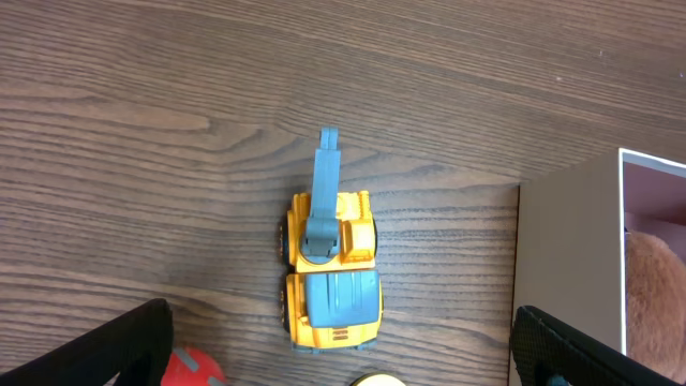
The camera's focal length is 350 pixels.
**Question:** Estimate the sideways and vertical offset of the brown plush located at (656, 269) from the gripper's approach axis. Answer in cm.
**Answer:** To line the gripper up with the brown plush located at (656, 269) in its own frame, it should move 18.9 cm right and 6.0 cm down.

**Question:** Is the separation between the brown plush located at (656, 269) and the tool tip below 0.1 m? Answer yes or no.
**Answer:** no

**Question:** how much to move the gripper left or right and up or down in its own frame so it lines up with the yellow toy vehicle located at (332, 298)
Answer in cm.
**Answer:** The alignment correction needed for the yellow toy vehicle located at (332, 298) in the tool frame is 0.6 cm left and 5.8 cm down.

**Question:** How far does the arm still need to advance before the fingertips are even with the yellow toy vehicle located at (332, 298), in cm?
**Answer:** Measured along the approach axis, the fingertips are short of the yellow toy vehicle located at (332, 298) by 7.0 cm.

